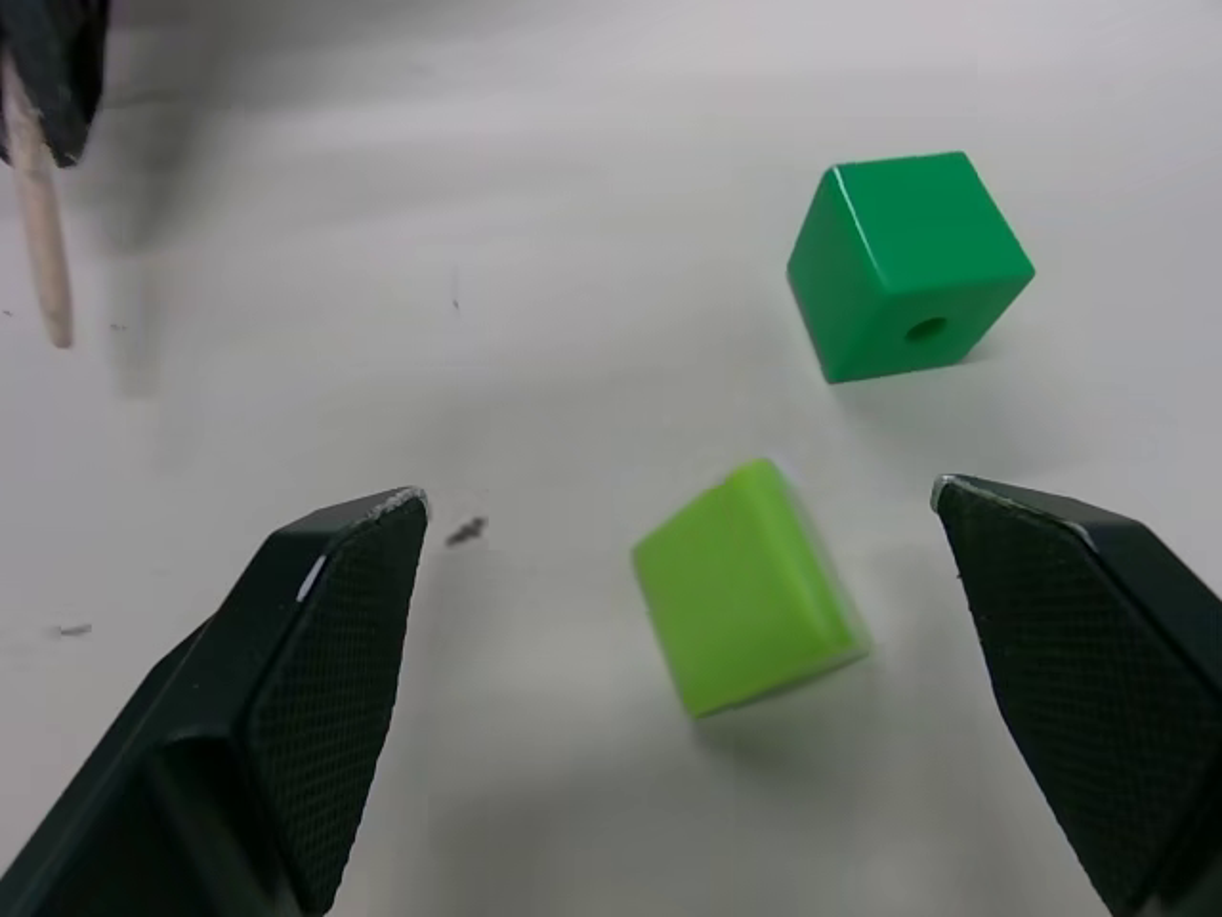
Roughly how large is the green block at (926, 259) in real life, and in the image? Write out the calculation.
Physical size: about 3.7 cm
Opposite edges: (791, 281), (1018, 245)
Size in the image = sqrt((1018 - 791)^2 + (281 - 245)^2) = 230 px
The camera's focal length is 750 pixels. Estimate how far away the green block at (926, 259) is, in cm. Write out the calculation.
Distance from the camera = focal length * physical size / size in the image = 750 * 3.7 / 230 = 12.1 cm
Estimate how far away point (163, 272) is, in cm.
13.3
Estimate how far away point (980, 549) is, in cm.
9.0
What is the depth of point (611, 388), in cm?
12.9
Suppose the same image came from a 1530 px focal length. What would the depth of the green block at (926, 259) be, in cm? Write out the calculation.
Distance from the camera = focal length * physical size / size in the image = 1530 * 3.7 / 230 = 24.6 cm
